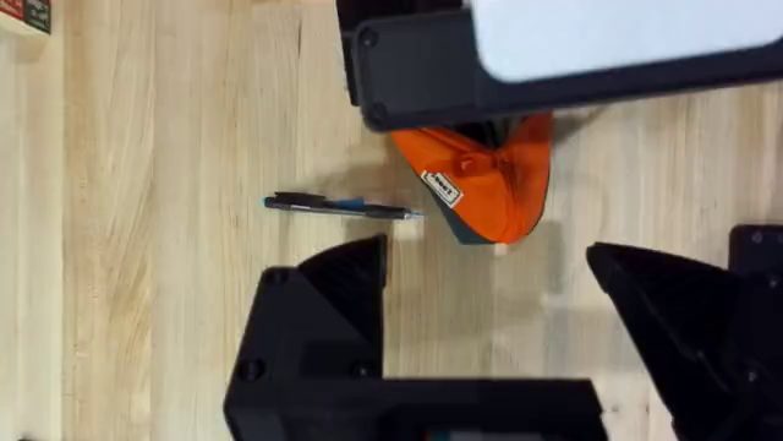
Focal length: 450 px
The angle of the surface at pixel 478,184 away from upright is 38°.
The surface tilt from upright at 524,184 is 47°.
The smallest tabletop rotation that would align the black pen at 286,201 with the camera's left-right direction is 5°.
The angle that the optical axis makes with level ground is 86°.
